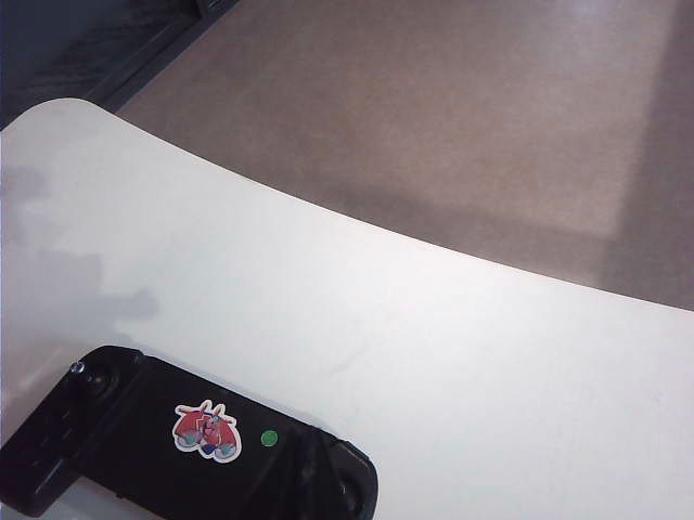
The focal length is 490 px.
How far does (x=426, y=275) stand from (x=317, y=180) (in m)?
1.116

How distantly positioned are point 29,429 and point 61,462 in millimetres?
31

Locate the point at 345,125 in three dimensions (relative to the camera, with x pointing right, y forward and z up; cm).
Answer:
(-2.6, 159.6, 43.2)

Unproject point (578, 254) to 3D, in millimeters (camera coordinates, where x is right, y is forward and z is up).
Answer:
(588, 1293, 11)

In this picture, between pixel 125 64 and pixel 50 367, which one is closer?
pixel 50 367

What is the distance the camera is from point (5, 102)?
143.4cm

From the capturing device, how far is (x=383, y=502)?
12.18 inches

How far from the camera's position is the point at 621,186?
140.9 centimetres

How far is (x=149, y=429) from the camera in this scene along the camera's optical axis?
30.6cm

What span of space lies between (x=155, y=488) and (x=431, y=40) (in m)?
1.832

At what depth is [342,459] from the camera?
0.283 m

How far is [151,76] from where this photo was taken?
70.90 inches

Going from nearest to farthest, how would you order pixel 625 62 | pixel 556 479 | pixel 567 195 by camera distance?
pixel 556 479
pixel 567 195
pixel 625 62

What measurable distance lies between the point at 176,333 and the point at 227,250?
0.080 metres

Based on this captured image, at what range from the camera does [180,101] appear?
1.703 m

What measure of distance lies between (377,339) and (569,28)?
187.6 cm

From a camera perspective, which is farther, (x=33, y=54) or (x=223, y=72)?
(x=223, y=72)

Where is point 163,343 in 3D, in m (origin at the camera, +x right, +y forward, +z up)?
(-0.143, 0.372, -0.064)

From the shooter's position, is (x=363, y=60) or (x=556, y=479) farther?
(x=363, y=60)

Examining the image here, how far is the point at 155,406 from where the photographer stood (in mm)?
315

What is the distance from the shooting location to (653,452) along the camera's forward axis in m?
0.319

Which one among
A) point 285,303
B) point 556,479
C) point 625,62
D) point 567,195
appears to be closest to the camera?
point 556,479

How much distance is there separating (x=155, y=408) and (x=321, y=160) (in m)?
1.264
